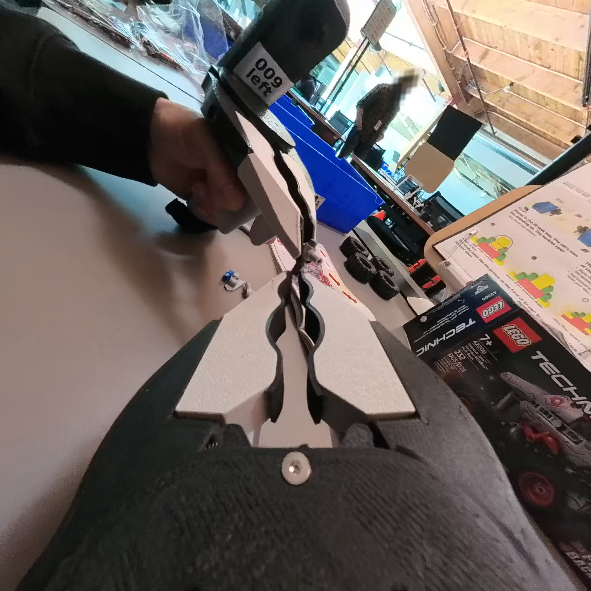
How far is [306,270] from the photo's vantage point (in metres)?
0.329

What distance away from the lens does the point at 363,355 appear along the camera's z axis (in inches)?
3.15

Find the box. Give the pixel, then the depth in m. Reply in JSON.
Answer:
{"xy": [511, 367], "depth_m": 0.279}

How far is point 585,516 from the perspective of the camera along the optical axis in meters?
0.249

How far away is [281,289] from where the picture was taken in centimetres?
11.6

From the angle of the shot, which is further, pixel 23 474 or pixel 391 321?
pixel 391 321

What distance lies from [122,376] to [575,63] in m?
6.581

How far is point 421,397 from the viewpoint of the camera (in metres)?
0.067

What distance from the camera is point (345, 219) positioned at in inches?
20.78

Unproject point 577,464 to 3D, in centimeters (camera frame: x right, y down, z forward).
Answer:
(28.4, 17.0, 25.0)

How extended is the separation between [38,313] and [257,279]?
16.3cm

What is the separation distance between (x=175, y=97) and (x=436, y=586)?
662 millimetres

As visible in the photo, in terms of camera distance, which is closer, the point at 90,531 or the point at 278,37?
the point at 90,531

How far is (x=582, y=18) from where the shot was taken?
3.141 meters

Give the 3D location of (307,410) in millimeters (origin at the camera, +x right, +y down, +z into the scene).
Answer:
(9, 88, 189)

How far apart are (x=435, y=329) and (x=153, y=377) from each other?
0.376 m

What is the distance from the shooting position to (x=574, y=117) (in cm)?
424.9
